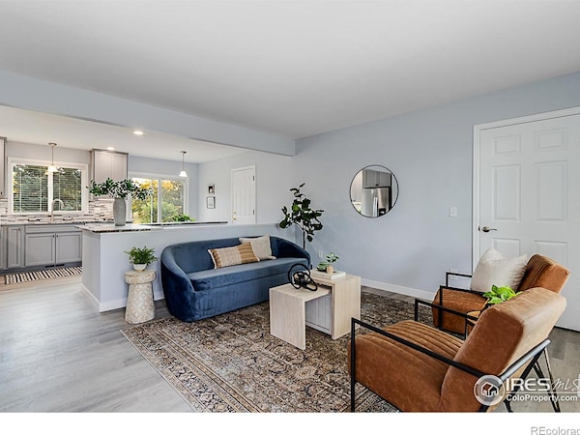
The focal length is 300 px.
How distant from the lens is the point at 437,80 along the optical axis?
308cm

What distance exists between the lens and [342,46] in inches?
94.8

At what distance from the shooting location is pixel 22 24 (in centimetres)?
207

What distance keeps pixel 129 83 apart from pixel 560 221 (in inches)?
179

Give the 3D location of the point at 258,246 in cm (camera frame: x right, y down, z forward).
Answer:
(-46, 42, 437)

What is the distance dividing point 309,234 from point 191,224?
6.82 ft

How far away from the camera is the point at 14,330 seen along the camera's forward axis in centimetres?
286

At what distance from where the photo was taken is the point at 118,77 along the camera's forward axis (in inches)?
114

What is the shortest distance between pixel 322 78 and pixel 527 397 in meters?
2.96

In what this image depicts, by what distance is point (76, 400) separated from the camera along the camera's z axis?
1824 mm

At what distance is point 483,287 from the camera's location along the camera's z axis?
2722 mm

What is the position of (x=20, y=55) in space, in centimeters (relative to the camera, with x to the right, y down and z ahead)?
(-225, -135, 247)

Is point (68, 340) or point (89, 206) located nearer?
point (68, 340)

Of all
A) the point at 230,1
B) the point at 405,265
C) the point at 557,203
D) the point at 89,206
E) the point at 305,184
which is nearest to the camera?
the point at 230,1

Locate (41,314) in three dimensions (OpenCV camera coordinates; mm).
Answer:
(-2748, 1072, 3265)

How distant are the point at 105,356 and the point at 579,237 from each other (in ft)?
14.4

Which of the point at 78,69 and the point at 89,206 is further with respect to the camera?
the point at 89,206

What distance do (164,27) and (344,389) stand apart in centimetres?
276

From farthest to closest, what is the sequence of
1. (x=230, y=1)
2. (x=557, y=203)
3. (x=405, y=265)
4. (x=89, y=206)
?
1. (x=89, y=206)
2. (x=405, y=265)
3. (x=557, y=203)
4. (x=230, y=1)

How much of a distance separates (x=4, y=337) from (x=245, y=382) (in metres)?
2.39

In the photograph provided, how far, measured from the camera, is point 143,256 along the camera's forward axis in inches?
131

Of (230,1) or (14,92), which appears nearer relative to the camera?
(230,1)

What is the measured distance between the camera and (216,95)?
3.39m
